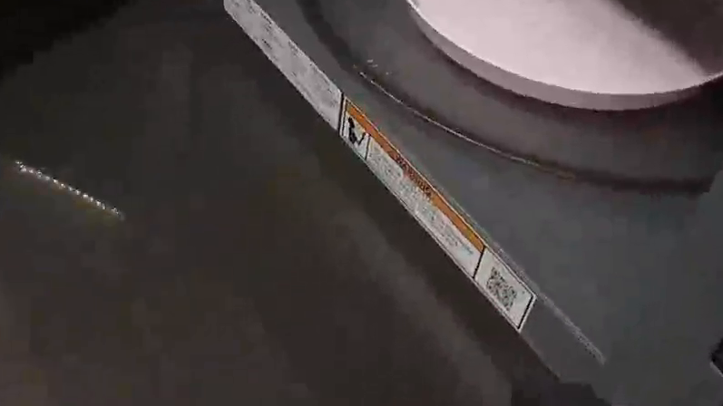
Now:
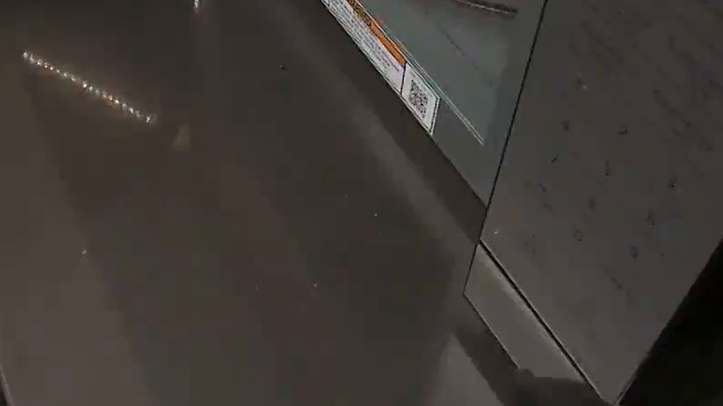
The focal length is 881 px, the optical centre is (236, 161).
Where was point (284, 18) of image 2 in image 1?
[307, 171]
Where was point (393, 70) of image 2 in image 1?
[464, 251]
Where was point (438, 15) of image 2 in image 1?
[511, 183]
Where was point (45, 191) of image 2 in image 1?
out of view
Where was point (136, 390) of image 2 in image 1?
out of view
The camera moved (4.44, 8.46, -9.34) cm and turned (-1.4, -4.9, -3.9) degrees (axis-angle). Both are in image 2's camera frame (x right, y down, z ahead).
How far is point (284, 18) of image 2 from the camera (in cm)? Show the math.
Same point in image 1: (307, 171)
Lens distortion: small
Corrected for the turn = (307, 171) rotated by (1.4, 4.9, 3.9) degrees = (383, 157)
Parallax in y = 157 - 18 = 139 px
Pixels from centre = 157 - 161 = -4 px
Depth = (focal length * move down - pixels from centre * move ahead) / parallax = (881 * 8.46 - (-4) * (-9.34)) / 139 = (7453.26 - 37.36) / 139 = 7415.9 / 139 = 53.4 cm
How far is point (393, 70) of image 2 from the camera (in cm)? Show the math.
Same point in image 1: (464, 251)
Lens distortion: small
Corrected for the turn = (464, 251) rotated by (1.4, 4.9, 3.9) degrees = (540, 250)
Parallax in y = 250 - 70 = 180 px
Pixels from centre = 250 - 161 = 89 px
Depth = (focal length * move down - pixels from centre * move ahead) / parallax = (881 * 8.46 - 89 * (-9.34)) / 180 = (7453.26 - (-831.26)) / 180 = 8284.52 / 180 = 46.0 cm
